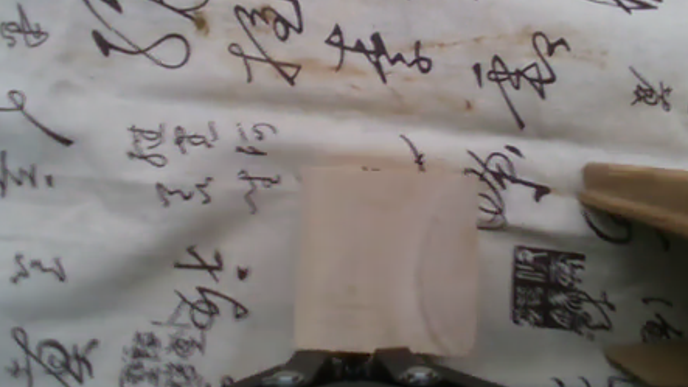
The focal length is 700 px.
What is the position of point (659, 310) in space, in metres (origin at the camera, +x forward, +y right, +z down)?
(0.267, 0.120, 0.044)

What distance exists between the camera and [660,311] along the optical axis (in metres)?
0.27

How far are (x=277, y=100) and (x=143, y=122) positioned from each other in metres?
0.05

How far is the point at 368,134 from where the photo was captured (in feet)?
0.88

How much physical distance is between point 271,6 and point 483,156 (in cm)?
10.0

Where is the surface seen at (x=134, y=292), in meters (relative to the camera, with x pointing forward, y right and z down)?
(0.263, -0.077, 0.036)

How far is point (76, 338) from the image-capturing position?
0.26 meters

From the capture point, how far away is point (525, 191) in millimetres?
268

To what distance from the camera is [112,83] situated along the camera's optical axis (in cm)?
26.5

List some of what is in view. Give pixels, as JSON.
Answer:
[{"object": "block", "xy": [384, 261]}]

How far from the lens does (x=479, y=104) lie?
268mm

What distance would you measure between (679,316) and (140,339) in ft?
0.67

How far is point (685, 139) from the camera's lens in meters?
0.26

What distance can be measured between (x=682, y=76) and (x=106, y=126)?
0.714 ft

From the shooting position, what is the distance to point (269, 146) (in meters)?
0.27
